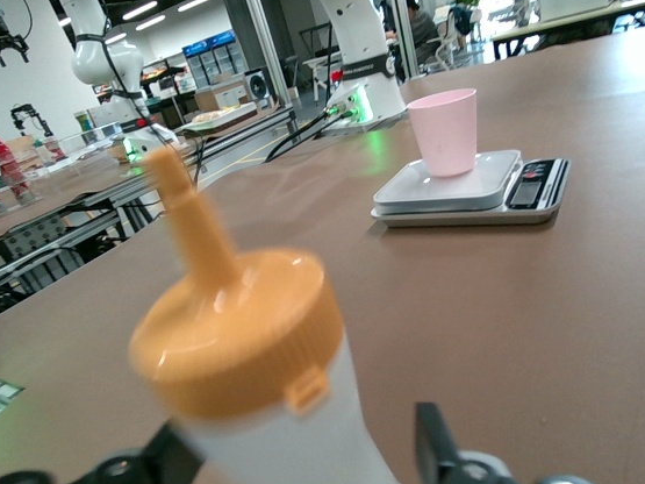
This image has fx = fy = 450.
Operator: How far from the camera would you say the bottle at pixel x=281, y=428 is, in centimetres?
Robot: 9.6 cm
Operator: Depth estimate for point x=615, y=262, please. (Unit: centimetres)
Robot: 34.5 cm
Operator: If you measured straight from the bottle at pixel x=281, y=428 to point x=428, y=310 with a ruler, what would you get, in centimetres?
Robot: 28.1 cm
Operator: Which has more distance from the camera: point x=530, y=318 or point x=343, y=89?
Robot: Point x=343, y=89
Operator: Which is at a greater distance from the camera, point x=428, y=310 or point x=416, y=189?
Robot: Point x=416, y=189
